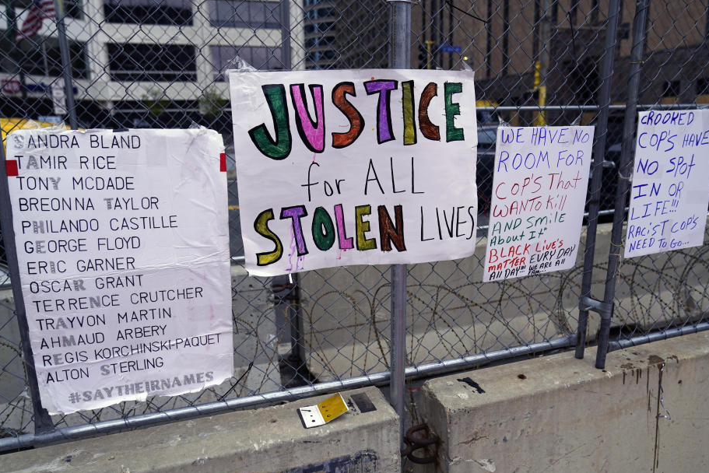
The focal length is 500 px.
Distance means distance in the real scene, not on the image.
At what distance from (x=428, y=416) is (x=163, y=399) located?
2326 mm

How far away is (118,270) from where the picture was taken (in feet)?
5.97

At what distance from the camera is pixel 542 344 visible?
2.66 metres

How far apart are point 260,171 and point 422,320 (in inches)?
111

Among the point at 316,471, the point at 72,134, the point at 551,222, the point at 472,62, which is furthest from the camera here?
the point at 472,62

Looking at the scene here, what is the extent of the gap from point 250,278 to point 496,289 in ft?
7.02

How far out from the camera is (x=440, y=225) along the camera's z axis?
2102 mm

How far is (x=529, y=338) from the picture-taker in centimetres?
463

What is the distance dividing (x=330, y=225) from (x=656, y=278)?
4.48 meters

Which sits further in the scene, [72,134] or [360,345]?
[360,345]

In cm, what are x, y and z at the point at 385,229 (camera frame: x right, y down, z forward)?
(13, -3, 202)

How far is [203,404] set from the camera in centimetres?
211

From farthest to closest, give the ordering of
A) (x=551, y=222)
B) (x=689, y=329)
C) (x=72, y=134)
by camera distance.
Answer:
(x=689, y=329) → (x=551, y=222) → (x=72, y=134)

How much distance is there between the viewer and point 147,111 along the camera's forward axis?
1.86m

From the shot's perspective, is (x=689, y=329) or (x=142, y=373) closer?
(x=142, y=373)

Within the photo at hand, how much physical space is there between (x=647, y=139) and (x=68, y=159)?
2442 millimetres

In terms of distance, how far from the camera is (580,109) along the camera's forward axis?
2.90 m

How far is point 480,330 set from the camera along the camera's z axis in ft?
14.8

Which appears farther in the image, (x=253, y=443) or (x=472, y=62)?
(x=472, y=62)

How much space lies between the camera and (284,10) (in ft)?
10.4

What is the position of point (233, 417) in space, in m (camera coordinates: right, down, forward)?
(-0.51, 0.76, 2.11)

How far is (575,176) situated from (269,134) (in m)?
1.48

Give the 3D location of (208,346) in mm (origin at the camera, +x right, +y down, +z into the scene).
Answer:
(-580, 437, 1989)
